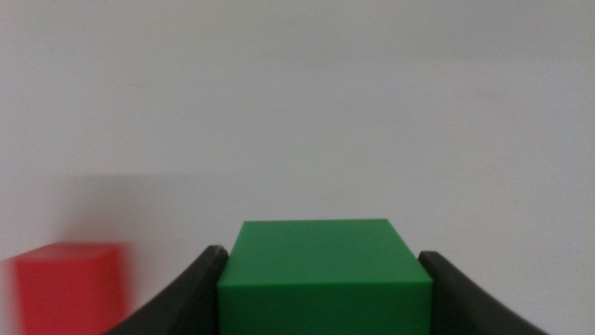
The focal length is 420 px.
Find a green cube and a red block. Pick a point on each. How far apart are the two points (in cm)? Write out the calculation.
Green cube: at (325, 277), depth ~ 11.0 cm
Red block: at (71, 278), depth ~ 22.7 cm
Difference in the image plane ~ 13.2 cm
Depth difference = 22.7 - 11.0 = 11.7 cm
Total distance = sqrt(difference in the image plane**2 + depth difference**2) = sqrt(13.2**2 + 11.7**2) = 17.6 cm
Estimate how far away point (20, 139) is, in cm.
28.8
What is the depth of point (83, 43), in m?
0.287
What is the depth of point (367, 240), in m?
0.147
